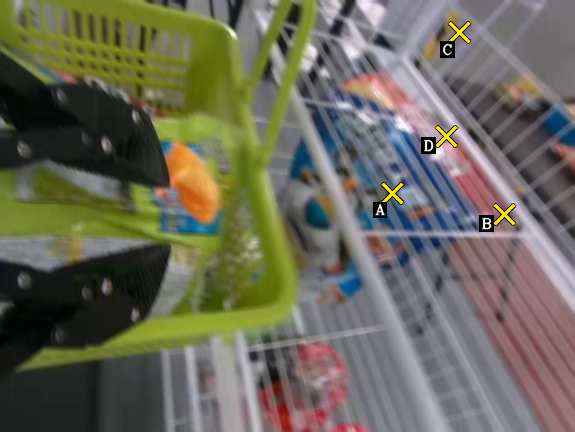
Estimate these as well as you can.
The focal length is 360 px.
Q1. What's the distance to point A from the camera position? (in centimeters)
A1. 43.1 centimetres.

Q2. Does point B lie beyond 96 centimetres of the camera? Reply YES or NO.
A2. NO.

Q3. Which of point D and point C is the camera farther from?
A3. Point C.

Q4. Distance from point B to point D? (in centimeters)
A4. 12.4 centimetres.

